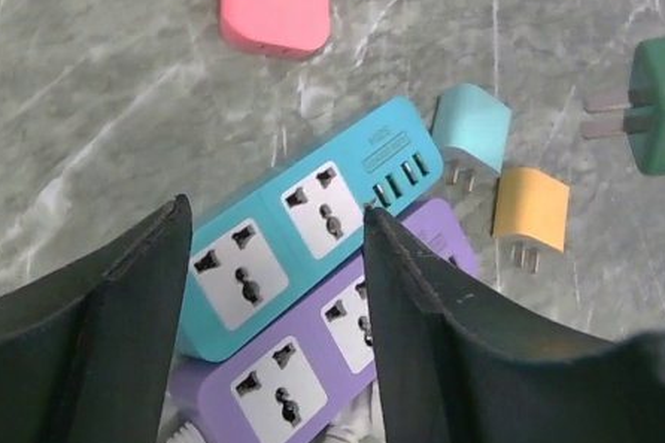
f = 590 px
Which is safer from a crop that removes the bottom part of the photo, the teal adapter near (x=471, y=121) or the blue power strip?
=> the teal adapter
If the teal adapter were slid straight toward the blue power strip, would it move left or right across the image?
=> left
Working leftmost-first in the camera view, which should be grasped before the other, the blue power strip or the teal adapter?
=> the blue power strip
